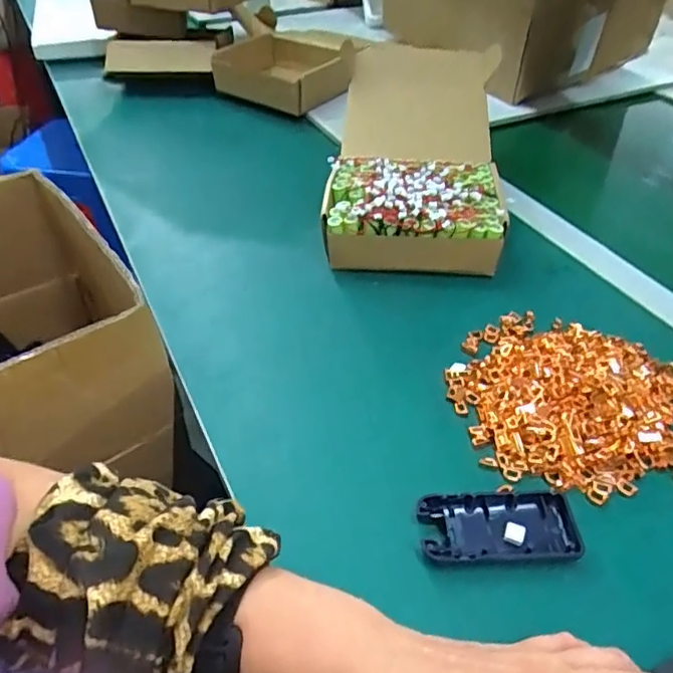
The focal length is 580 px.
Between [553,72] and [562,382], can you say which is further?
[553,72]

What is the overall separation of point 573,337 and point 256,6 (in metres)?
0.90

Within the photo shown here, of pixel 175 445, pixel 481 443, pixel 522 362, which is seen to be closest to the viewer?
pixel 481 443

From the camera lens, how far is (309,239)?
0.62 metres

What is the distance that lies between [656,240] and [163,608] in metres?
0.78

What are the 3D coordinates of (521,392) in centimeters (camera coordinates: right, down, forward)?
(13.7, 4.1, 43.0)

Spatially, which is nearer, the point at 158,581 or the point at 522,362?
the point at 158,581

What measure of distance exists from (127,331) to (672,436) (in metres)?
0.40

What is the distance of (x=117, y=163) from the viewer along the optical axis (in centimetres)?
86.0

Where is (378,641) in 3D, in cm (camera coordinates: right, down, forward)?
(1.9, 13.6, 26.0)

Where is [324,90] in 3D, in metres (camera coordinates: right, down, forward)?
(-0.016, -0.345, 0.816)

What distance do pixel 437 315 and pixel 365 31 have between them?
0.85 meters

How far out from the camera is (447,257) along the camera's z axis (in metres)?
0.54

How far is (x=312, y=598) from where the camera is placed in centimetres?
27.7

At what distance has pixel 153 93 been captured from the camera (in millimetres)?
930

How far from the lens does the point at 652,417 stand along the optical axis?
0.42 meters

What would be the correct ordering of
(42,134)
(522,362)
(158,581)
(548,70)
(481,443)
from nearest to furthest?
1. (158,581)
2. (481,443)
3. (522,362)
4. (548,70)
5. (42,134)

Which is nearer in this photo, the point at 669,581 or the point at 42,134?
the point at 669,581

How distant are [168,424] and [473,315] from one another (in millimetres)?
284

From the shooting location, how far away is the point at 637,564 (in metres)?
0.35

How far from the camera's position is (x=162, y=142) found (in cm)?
82.9

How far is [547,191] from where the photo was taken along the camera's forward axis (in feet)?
3.00

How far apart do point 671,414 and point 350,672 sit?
0.31m
